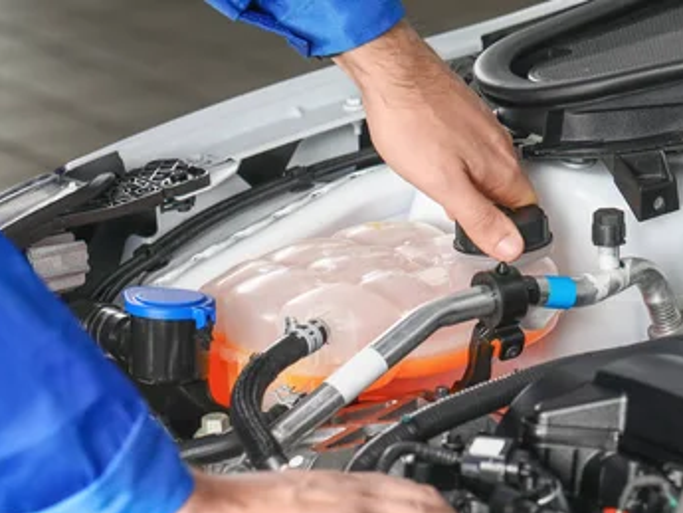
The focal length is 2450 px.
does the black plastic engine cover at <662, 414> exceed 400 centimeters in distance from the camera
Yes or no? No
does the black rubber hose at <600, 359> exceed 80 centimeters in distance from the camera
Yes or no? Yes
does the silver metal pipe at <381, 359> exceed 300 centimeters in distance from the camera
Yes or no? No
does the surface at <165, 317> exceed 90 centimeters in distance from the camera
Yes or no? Yes
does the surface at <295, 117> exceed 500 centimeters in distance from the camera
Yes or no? No
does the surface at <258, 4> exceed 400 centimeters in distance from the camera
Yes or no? No
